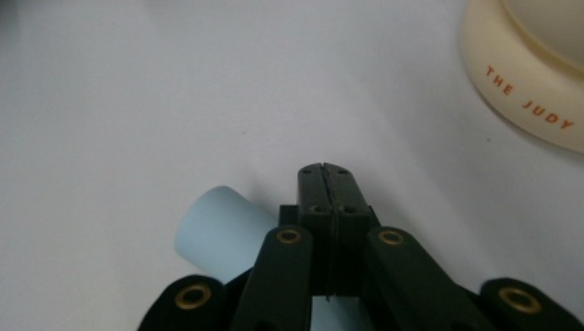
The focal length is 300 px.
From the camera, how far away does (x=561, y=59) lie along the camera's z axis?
0.082 metres

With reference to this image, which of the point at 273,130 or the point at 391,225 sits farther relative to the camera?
the point at 273,130

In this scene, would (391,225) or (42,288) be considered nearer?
(391,225)

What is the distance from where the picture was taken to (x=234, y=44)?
6.58 inches

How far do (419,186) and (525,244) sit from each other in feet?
0.129

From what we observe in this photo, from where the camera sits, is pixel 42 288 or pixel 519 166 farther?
pixel 42 288

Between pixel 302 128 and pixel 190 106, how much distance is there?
63 millimetres

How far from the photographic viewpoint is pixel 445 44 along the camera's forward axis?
13.9 centimetres

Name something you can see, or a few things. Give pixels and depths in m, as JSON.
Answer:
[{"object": "handle", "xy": [221, 231], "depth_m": 0.104}]

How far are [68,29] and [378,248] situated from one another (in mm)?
251

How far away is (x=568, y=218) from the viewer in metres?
0.103

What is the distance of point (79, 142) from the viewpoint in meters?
0.166

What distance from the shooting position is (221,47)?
168 millimetres

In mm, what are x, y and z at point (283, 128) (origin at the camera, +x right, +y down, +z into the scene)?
(-4, -17, 141)

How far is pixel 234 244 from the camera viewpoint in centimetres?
9.5

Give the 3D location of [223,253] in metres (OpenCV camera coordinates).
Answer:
(-0.022, 0.028, 0.096)

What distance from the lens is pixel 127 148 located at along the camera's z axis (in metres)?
0.157

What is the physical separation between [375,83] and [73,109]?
0.173m
